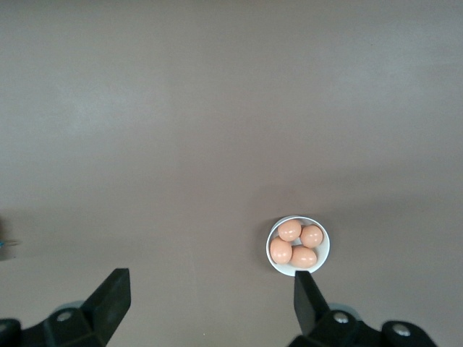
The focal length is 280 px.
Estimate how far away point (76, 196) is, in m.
0.552
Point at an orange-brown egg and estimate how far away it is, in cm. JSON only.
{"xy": [304, 256], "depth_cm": 52.0}
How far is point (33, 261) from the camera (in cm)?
57.6
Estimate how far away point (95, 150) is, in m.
0.535
